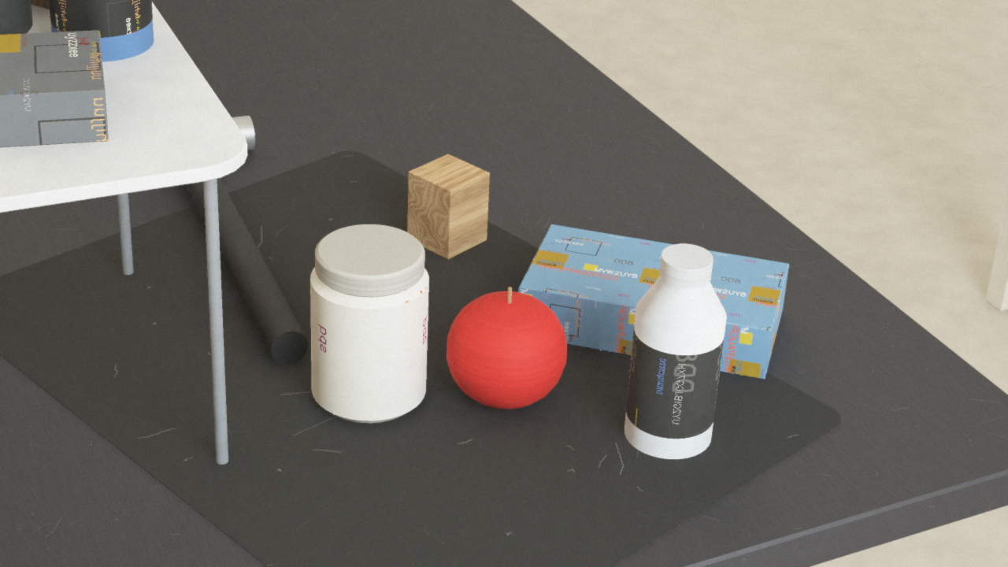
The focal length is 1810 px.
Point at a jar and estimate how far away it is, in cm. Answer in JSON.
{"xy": [368, 323], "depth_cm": 106.7}
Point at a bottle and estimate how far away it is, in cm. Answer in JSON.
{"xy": [676, 357], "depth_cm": 105.6}
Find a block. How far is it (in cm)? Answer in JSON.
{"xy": [448, 205], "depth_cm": 126.6}
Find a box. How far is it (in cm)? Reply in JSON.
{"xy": [624, 270], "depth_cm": 120.9}
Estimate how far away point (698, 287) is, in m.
1.047
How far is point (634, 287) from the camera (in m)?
1.191
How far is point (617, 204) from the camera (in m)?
1.371
